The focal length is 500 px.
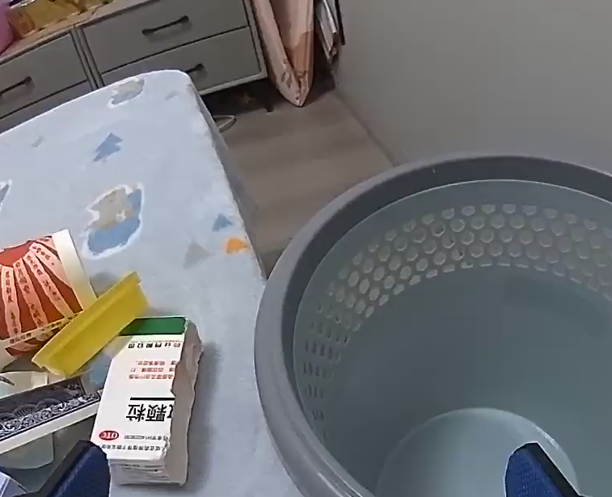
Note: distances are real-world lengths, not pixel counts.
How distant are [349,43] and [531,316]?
1.04 metres

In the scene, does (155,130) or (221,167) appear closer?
(221,167)

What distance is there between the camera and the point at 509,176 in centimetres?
30.6

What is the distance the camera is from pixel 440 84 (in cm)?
79.5

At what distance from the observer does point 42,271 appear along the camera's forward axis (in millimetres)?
252

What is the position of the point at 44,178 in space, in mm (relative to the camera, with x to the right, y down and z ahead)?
(-268, -79, 459)

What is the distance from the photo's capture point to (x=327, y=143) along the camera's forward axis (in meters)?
1.30

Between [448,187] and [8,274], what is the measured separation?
0.894ft

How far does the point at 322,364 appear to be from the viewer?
276mm

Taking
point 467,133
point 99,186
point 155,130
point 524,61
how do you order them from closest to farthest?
point 99,186
point 155,130
point 524,61
point 467,133

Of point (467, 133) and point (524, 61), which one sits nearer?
point (524, 61)

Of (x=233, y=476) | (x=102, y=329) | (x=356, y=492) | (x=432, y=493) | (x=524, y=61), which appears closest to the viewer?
(x=356, y=492)

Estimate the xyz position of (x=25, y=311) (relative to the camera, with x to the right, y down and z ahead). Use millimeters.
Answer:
(-157, 31, 245)

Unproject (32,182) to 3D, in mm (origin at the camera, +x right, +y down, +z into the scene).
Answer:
(-282, -76, 458)

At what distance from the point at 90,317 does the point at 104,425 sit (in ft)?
0.17

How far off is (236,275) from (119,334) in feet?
0.28

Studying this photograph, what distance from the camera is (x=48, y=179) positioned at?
45.0cm

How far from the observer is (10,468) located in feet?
0.63

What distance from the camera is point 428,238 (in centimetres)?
33.0

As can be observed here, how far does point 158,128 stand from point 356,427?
34.5 cm

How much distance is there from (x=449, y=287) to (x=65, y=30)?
1281mm

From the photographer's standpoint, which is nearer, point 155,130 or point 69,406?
point 69,406

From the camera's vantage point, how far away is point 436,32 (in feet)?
2.43
